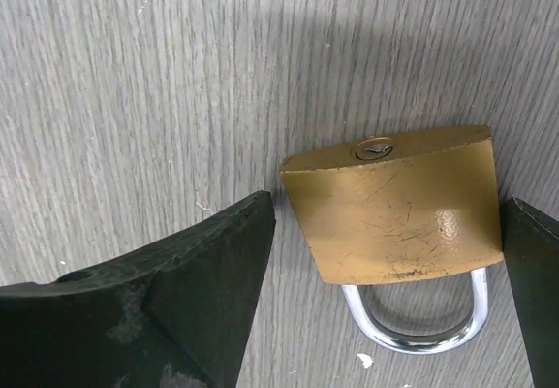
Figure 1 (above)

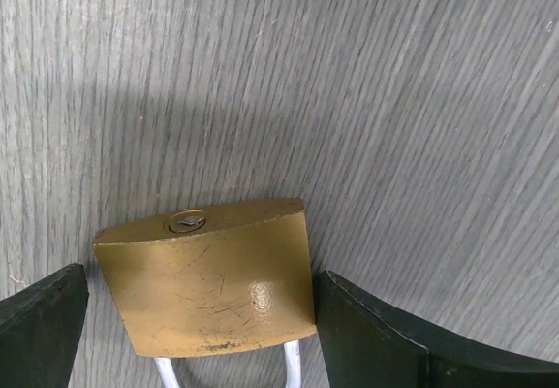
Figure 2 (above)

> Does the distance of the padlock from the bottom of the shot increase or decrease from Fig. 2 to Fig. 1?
increase
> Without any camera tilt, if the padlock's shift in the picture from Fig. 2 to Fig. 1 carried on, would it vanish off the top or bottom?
top
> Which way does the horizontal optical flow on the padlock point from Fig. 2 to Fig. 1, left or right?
right
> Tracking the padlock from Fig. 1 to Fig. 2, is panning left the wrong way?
no
